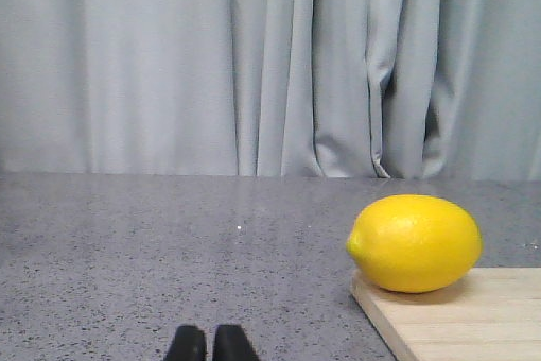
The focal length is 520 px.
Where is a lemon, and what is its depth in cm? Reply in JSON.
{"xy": [412, 242], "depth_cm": 32.0}
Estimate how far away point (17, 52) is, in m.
0.634
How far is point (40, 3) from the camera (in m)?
0.620
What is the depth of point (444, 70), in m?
0.677
